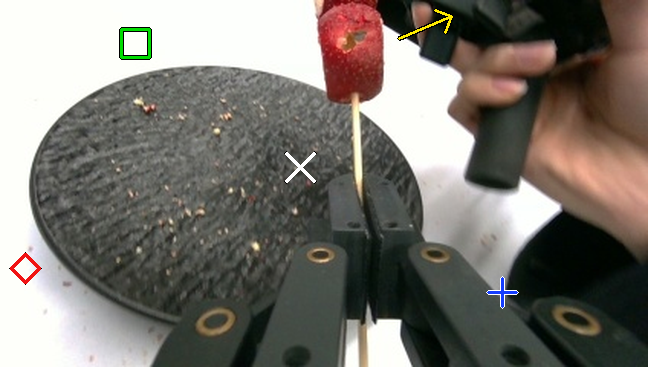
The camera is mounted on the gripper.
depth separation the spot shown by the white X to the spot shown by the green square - 7cm
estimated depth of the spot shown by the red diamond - 14cm
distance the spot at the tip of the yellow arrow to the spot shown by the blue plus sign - 16cm
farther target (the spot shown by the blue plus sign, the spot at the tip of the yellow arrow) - the spot shown by the blue plus sign
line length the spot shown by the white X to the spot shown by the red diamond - 14cm
